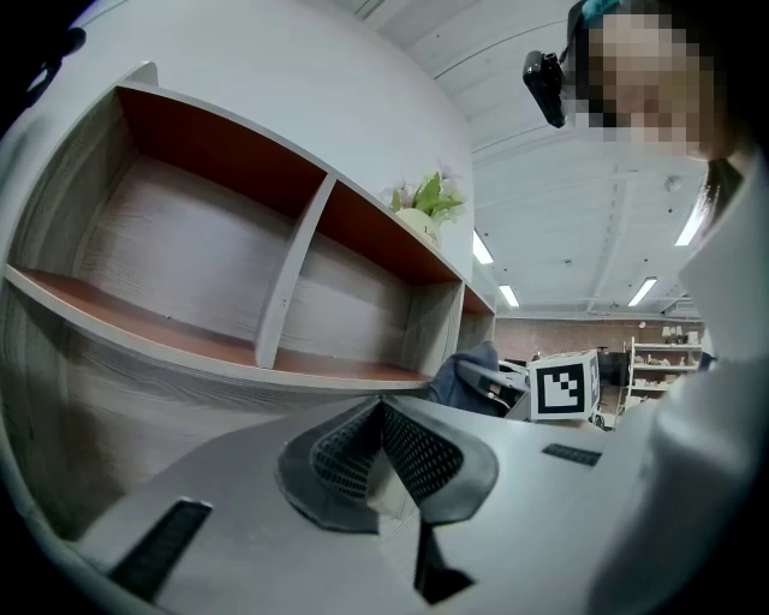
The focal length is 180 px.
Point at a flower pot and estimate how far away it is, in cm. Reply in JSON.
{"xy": [421, 222], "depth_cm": 30.0}
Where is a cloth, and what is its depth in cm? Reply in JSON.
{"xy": [449, 389], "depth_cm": 26.8}
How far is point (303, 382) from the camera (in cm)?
15.2
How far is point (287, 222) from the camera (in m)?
0.262
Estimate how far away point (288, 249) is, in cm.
18.3
